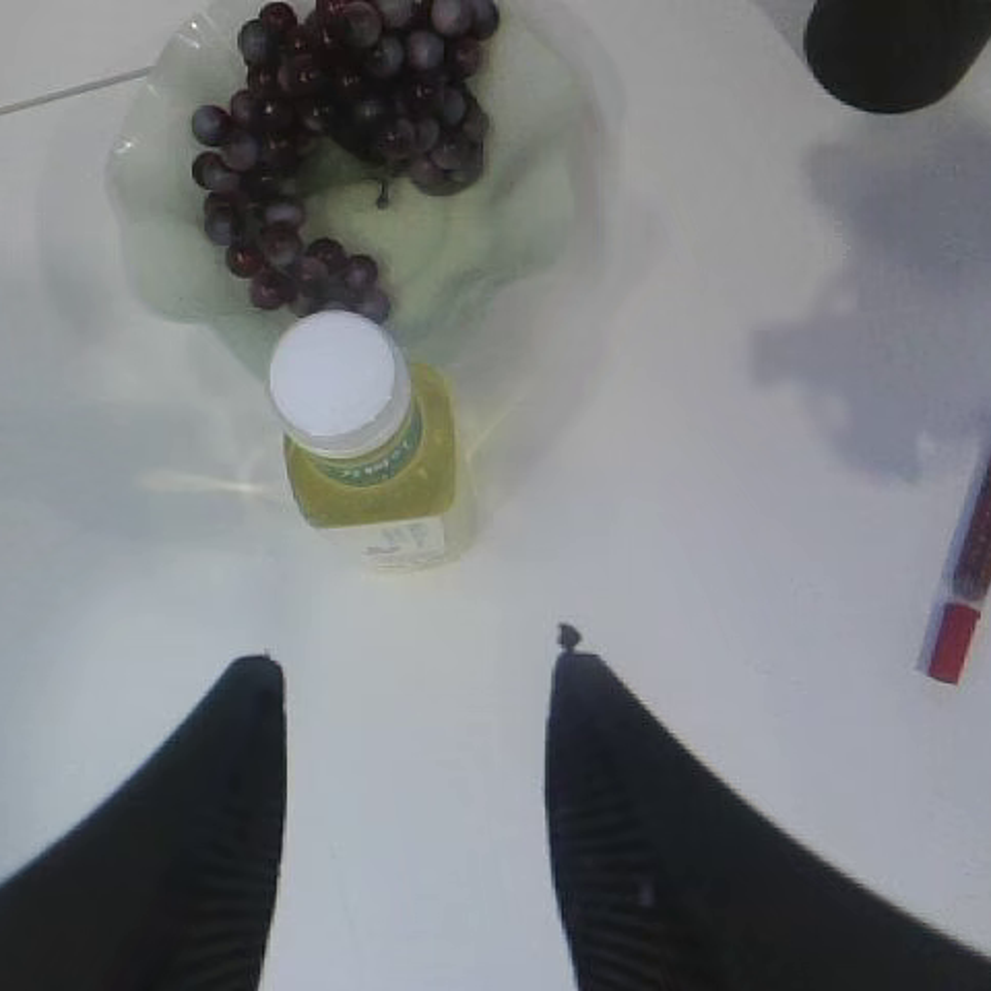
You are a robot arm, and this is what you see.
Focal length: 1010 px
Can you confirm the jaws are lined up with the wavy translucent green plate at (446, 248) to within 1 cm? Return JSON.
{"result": false}
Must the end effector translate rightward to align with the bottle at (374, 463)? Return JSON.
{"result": false}
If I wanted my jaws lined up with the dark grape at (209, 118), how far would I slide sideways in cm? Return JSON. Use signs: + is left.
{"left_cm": 9.3}
